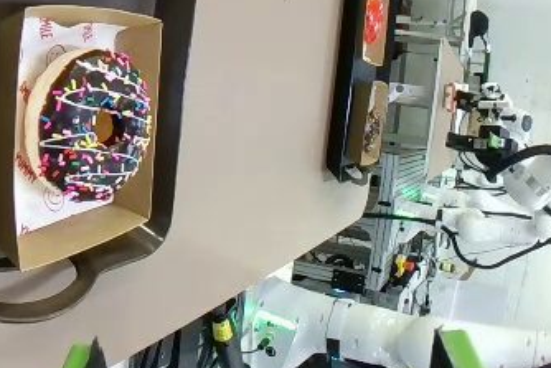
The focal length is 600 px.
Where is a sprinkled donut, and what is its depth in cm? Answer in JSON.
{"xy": [89, 119], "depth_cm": 34.0}
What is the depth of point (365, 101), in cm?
93.4
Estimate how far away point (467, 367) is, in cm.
11.6
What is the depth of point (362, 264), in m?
2.79
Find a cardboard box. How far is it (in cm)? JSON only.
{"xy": [60, 240], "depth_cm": 34.9}
